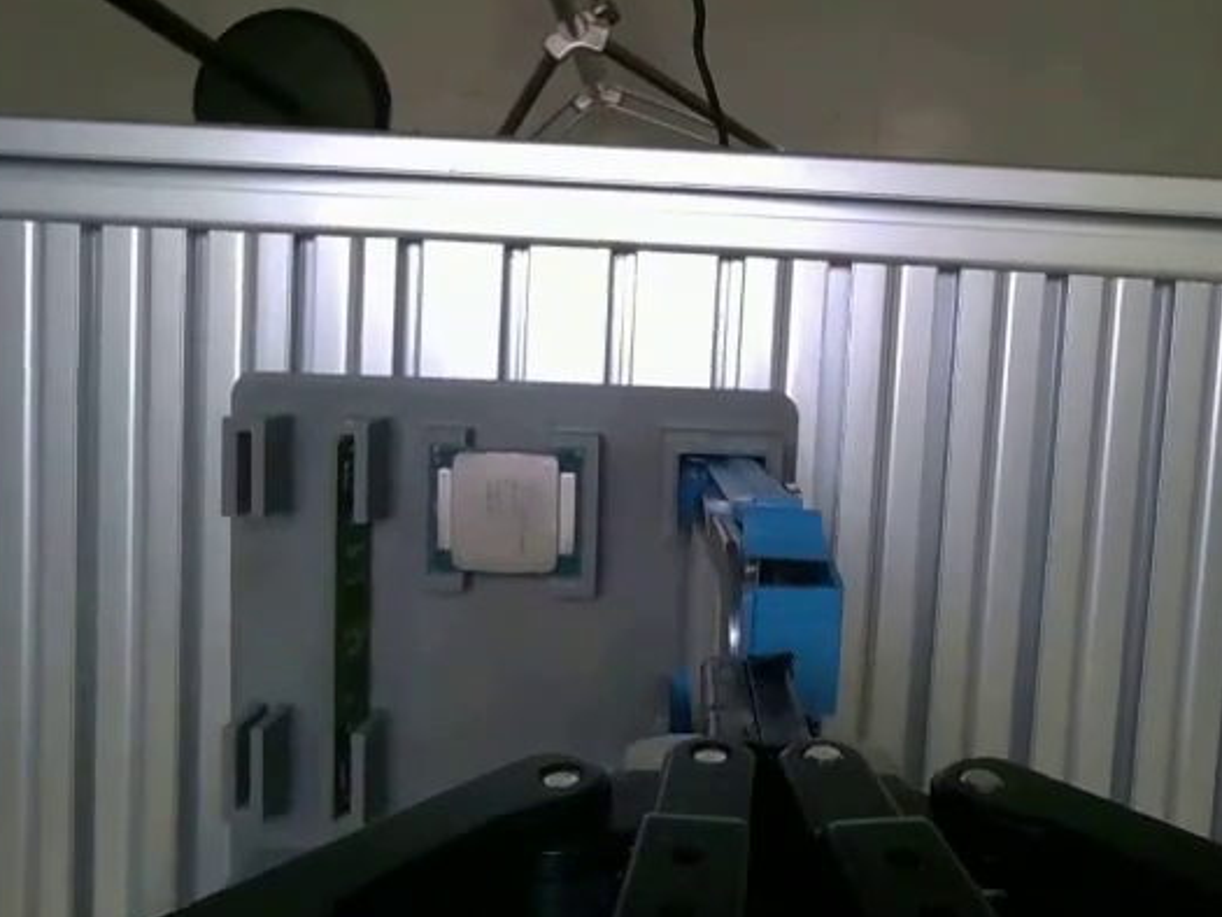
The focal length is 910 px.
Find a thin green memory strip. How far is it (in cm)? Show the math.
Pixel: (354, 538)
Edges: (352, 436), (352, 806)
Apparent size = 806 − 436 = 370 px
Real size ≈ 13.1 cm
Depth = focal length × real size ÷ apparent size = 910 × 13.1 ÷ 370 = 32.2 cm
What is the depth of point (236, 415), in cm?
33.2
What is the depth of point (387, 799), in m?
0.338
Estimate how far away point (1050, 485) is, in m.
0.341
